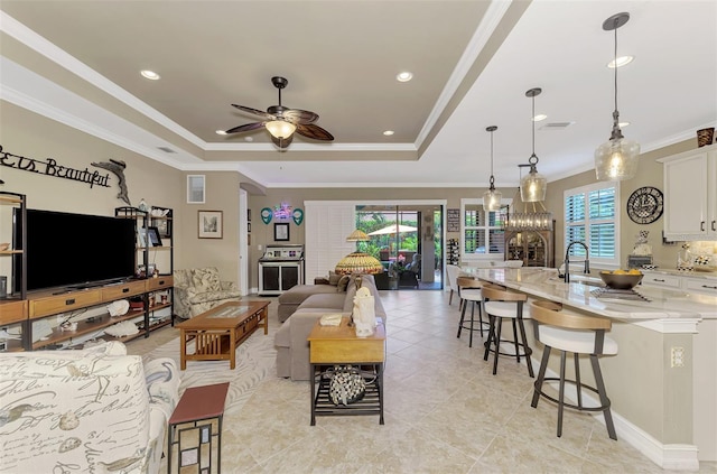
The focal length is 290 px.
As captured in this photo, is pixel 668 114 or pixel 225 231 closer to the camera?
pixel 668 114

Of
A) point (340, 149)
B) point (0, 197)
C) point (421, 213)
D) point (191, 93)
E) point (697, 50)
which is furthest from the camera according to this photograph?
point (421, 213)

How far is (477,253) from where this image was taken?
24.3 feet

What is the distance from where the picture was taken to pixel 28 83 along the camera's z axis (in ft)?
8.63

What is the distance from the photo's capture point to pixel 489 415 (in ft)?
7.43

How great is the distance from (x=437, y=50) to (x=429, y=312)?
4153mm

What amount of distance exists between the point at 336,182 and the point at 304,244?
5.88 feet

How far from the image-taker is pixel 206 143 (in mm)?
5000

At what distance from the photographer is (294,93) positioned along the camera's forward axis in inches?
129

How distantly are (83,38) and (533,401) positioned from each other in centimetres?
482

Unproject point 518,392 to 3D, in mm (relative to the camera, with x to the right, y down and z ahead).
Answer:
(1432, 1397, 2580)

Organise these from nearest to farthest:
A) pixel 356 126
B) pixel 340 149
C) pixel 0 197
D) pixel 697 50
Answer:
pixel 697 50 → pixel 0 197 → pixel 356 126 → pixel 340 149

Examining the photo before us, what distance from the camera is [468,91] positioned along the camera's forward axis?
2693 millimetres

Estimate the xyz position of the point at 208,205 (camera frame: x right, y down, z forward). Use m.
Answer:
(-2.81, -0.59, 5.40)

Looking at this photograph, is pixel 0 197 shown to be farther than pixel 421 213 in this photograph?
No

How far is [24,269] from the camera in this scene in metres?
2.64

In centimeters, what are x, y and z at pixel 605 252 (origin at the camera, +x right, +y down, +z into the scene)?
(461, 29, 537)

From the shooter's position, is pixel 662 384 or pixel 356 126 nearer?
pixel 662 384

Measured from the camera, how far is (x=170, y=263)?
16.0 ft

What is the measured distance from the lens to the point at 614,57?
2.19 m

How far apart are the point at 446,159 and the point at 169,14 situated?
415cm

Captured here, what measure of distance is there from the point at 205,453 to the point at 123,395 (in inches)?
41.3

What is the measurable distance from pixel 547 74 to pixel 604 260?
4562 mm
